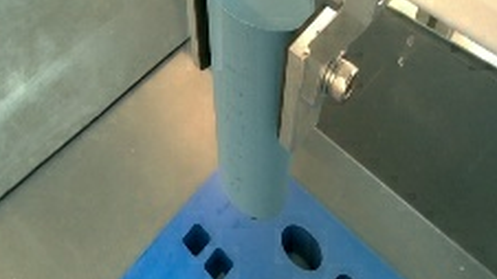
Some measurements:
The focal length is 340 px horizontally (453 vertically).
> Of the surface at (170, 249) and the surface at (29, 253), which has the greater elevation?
The surface at (170, 249) is higher.
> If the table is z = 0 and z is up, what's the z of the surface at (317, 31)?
It's 300 mm up.
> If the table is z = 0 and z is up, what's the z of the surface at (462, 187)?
It's 59 mm up.
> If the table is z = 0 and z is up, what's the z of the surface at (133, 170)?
Its height is 0 mm.
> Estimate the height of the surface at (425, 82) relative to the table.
It's 126 mm up.
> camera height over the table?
It's 370 mm up.
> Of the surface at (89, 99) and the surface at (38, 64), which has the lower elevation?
It's the surface at (89, 99).
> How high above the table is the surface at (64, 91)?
It's 36 mm up.
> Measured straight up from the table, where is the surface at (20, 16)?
Its height is 106 mm.
